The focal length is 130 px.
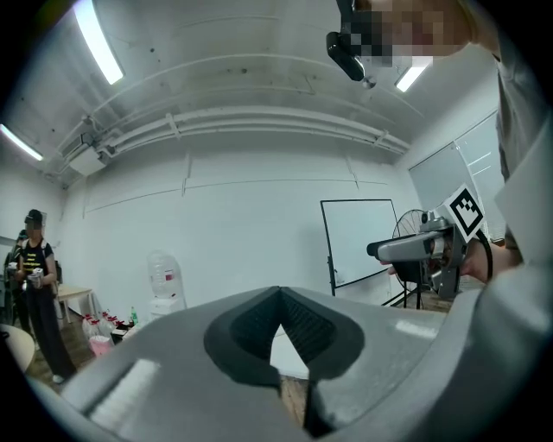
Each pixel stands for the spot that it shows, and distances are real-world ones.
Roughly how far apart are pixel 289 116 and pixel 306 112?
0.217 meters

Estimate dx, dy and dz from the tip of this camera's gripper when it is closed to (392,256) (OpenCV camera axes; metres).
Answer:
(0.143, -0.006, 0.026)

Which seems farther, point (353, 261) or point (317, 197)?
point (317, 197)

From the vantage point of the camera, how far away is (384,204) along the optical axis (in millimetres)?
1428

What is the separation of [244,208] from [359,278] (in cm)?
146.9

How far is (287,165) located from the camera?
1.705m

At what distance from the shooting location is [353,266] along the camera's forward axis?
1.177 m

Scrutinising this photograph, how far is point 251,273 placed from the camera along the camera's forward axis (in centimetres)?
133.0

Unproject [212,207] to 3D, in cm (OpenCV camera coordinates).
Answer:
(-76.1, -15.9, 142.8)

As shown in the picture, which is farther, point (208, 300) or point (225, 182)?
point (225, 182)

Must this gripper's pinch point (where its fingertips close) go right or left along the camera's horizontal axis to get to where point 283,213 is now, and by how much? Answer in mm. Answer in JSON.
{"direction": "right", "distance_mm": 60}

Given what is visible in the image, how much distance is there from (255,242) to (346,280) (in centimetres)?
102.2

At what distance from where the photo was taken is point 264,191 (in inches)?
61.50

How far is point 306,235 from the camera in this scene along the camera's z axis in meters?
1.511

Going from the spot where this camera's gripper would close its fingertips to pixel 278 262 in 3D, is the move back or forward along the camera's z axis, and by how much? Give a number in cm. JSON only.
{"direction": "forward", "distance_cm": 128.9}

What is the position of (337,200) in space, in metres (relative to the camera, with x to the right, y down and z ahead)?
(0.638, -0.221, 1.322)

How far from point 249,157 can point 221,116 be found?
62.3 centimetres

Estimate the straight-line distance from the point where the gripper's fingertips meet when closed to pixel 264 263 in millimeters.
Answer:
1337

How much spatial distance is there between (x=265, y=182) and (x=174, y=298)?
1684mm

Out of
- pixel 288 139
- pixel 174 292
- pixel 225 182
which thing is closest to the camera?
pixel 174 292

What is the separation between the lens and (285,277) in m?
1.368

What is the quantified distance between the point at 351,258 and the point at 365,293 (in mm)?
773

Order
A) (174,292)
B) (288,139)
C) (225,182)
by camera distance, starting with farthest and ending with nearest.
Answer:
(288,139) → (225,182) → (174,292)

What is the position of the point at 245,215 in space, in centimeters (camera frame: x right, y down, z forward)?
(-36.9, -6.6, 146.2)

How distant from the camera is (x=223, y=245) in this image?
53.26 inches

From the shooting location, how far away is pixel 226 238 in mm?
1374

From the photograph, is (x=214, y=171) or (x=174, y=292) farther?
(x=214, y=171)
